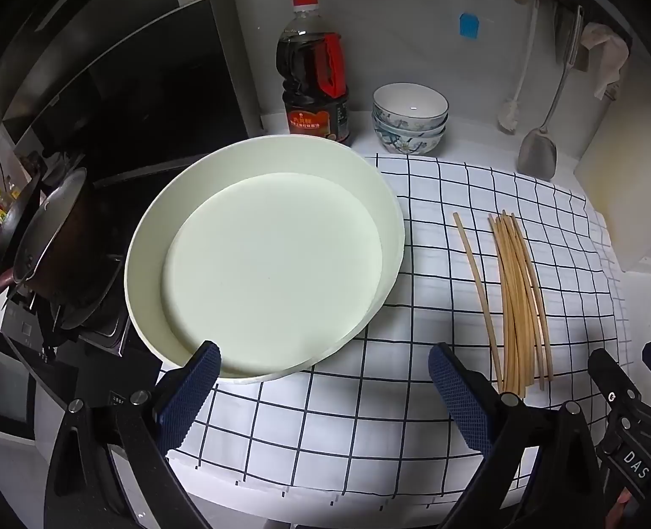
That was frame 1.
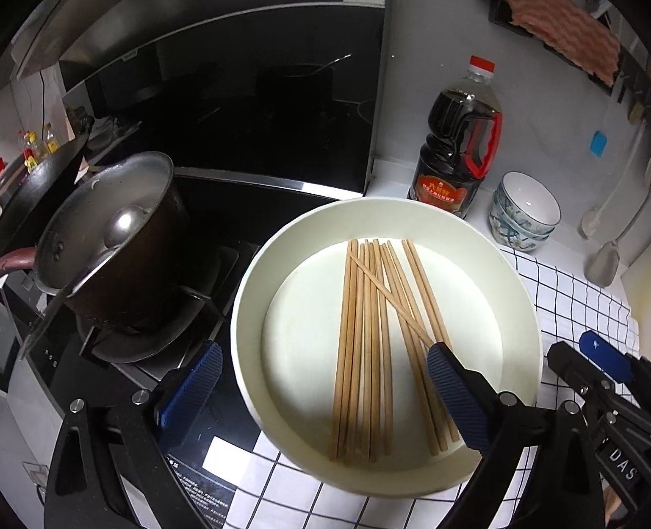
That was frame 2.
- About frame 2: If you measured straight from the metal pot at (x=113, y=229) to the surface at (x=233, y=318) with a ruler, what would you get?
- 22.7 centimeters
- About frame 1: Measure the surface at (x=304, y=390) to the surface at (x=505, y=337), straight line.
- 22.6 centimeters
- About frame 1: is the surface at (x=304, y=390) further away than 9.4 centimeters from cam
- yes
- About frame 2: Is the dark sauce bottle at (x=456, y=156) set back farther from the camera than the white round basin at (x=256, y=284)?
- yes
